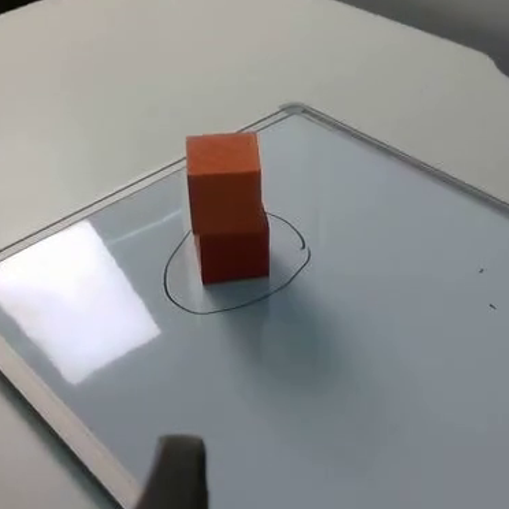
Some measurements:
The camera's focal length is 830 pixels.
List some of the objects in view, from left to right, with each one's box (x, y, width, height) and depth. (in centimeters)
1. orange cube: [186, 133, 78, 102], 54.6 cm
2. orange cube: [194, 212, 76, 73], 59.4 cm

